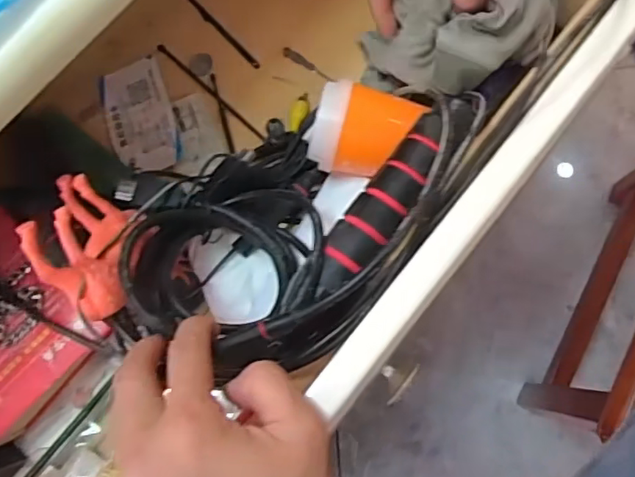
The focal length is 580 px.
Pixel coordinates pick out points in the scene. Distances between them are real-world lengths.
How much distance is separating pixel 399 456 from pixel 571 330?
242 mm

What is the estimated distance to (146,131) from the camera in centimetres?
43.2

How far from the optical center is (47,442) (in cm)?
37.9

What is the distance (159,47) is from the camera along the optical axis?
17.78 inches

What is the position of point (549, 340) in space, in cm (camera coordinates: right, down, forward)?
(27.9, 12.3, 68.9)

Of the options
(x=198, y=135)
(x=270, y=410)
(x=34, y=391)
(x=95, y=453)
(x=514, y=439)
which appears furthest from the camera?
(x=514, y=439)

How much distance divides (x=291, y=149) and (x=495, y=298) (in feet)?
1.305

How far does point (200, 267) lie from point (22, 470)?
16.4cm

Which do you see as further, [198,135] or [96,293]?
[198,135]

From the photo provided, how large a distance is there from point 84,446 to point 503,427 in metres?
0.469

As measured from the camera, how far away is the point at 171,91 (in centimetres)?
44.5

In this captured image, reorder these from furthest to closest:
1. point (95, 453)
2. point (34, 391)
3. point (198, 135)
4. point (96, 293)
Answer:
point (198, 135)
point (95, 453)
point (34, 391)
point (96, 293)

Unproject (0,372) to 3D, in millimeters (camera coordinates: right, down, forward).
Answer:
(-184, 77, 353)

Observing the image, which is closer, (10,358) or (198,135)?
(10,358)

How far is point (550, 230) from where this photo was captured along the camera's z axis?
0.697 m

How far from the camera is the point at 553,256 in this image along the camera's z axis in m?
0.694

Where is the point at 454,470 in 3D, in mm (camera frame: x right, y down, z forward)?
(157, 265, 669)

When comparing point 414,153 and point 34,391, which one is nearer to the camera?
point 414,153

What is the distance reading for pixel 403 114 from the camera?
1.141 feet

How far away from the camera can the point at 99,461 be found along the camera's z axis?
0.389m

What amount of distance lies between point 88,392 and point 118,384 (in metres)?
0.153

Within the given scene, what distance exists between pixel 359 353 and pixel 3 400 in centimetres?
22.0

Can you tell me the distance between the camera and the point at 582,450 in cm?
65.0
